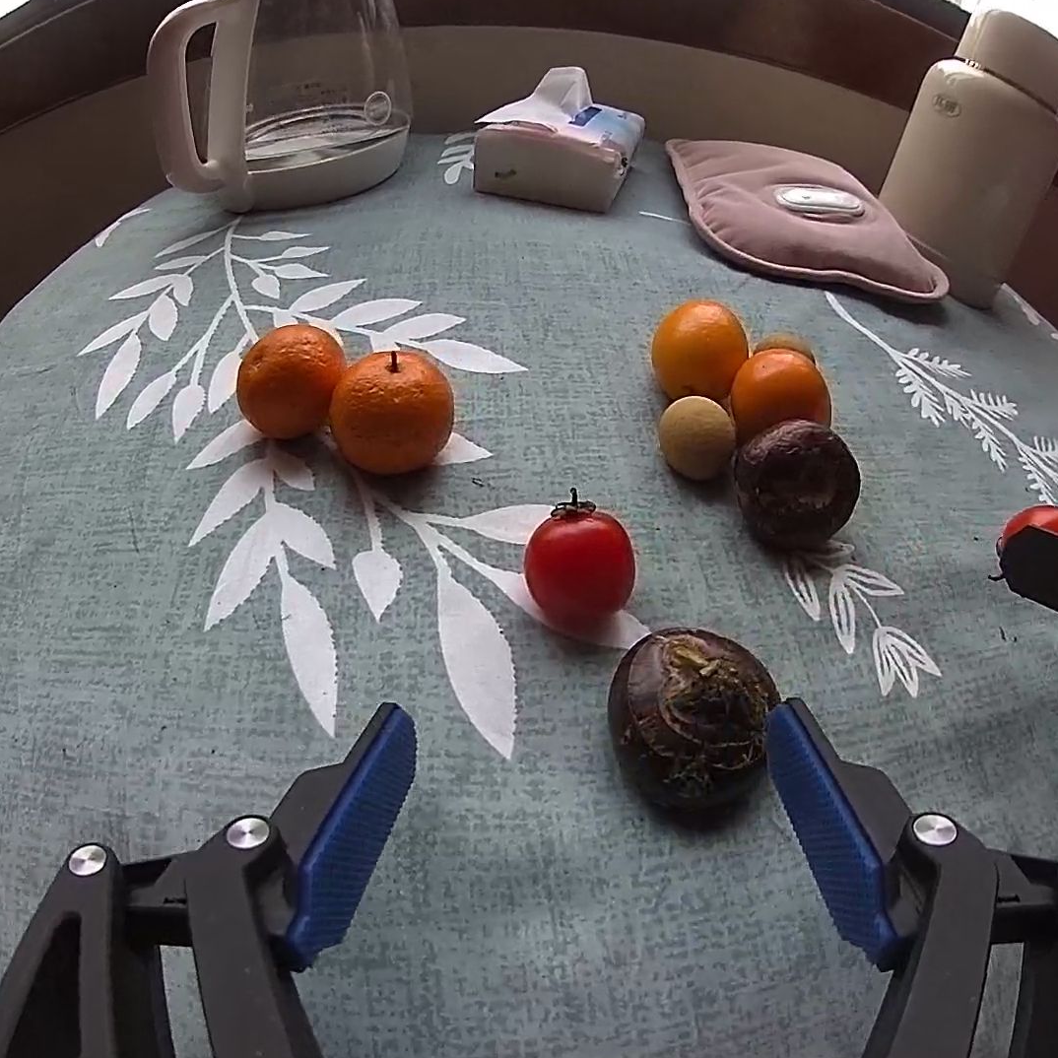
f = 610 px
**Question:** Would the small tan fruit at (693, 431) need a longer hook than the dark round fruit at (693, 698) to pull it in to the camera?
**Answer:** Yes.

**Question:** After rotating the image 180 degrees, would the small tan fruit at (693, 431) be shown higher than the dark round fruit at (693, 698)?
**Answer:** No.

